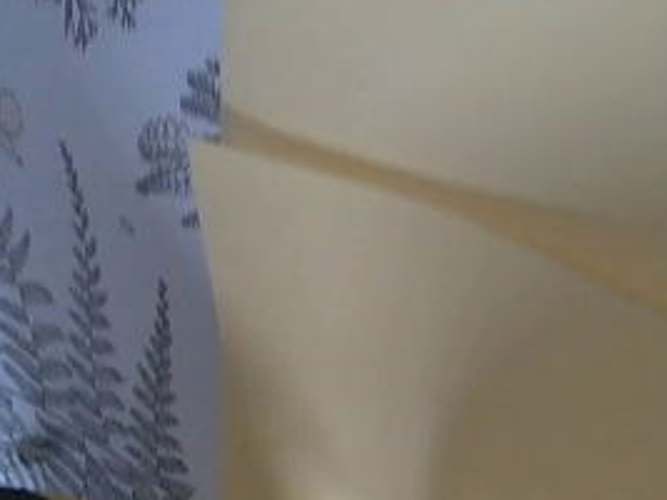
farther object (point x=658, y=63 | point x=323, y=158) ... Point x=323, y=158
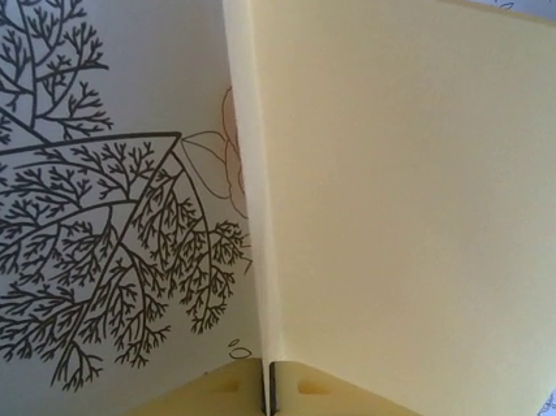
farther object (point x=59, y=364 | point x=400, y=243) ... Point x=400, y=243
